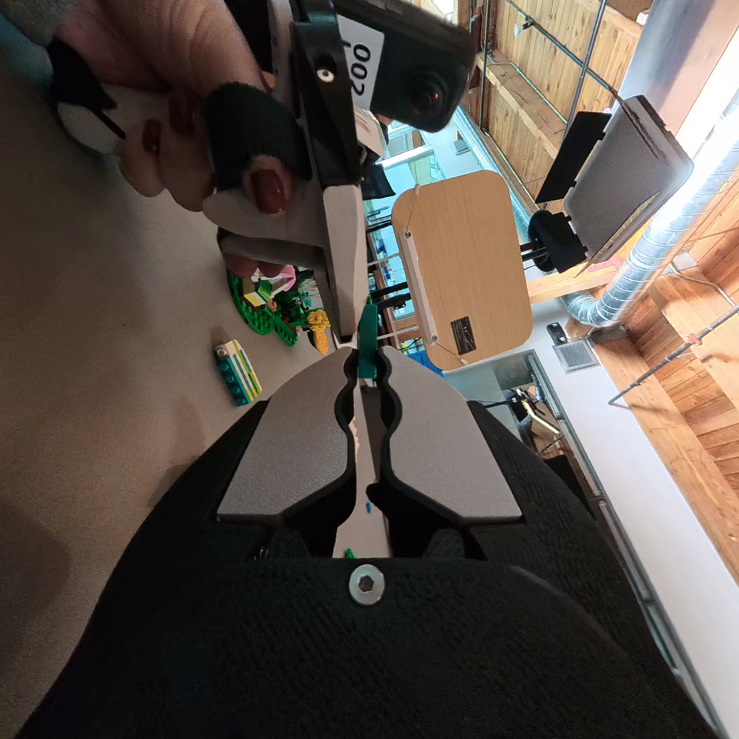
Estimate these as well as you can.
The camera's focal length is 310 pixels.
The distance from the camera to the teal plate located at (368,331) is 5.2 inches.
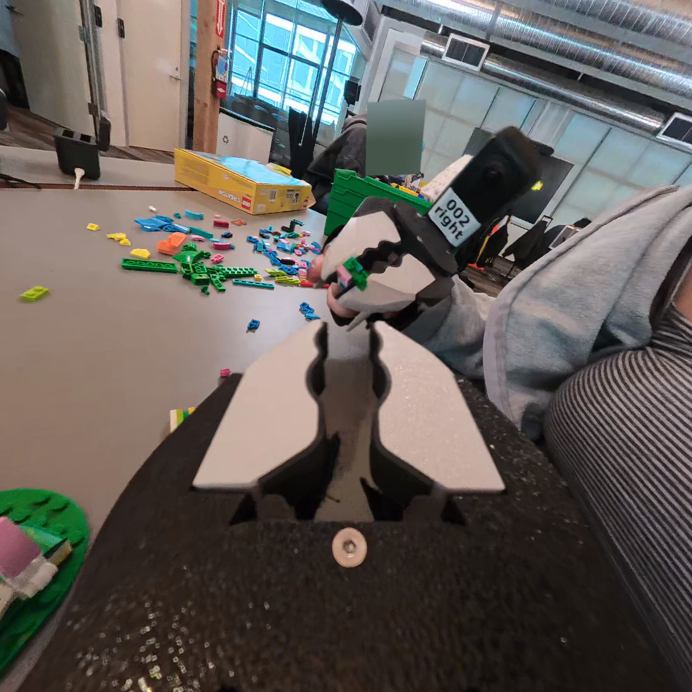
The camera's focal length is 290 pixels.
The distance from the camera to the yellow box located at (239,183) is 22.2 inches.
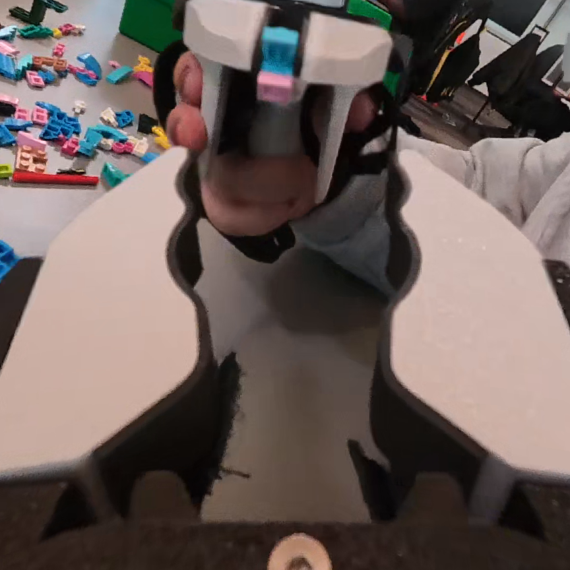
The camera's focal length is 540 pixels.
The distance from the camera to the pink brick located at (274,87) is 4.8 inches.
